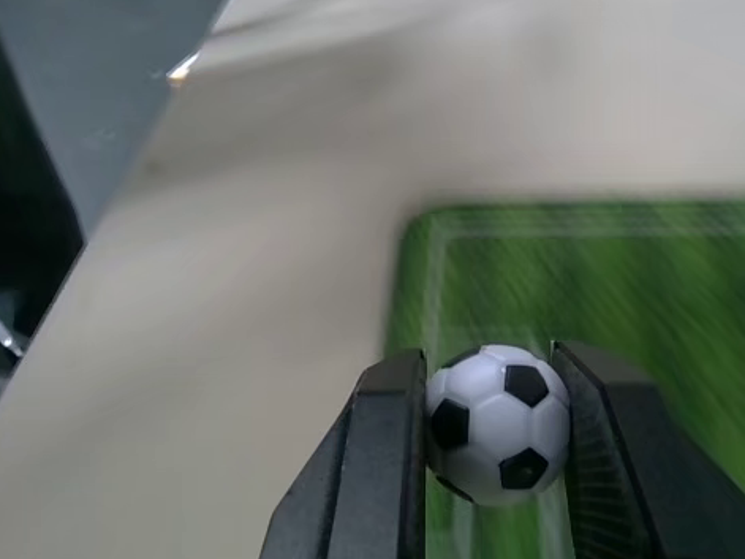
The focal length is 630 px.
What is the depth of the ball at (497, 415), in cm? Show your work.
Actual span ≈ 2.3 cm
Opposite edges: (495, 344), (501, 504)
Span in pixels = sqrt((501 - 495)^2 + (504 - 344)^2) = 160 px
Depth = focal length * actual span / span in pixels = 630 * 2.3 / 160 = 9.1 cm
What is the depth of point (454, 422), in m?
0.08
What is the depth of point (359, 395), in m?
0.08
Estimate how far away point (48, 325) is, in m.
0.19
